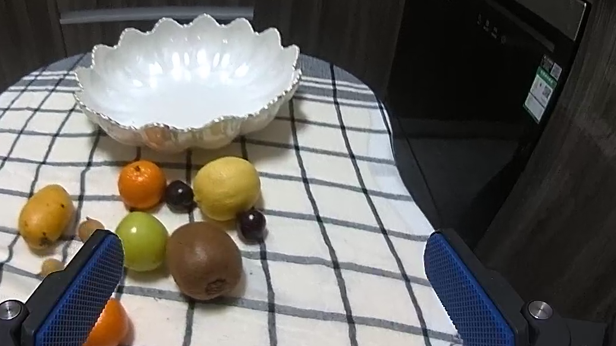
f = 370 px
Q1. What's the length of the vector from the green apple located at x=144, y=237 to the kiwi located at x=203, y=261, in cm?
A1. 5.4cm

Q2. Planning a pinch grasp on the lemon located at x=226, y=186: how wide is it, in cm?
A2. About 6.0cm, judging by the image.

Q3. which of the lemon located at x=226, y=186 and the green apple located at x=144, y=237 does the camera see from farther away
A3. the lemon

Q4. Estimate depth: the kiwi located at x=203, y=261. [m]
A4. Around 0.240m.

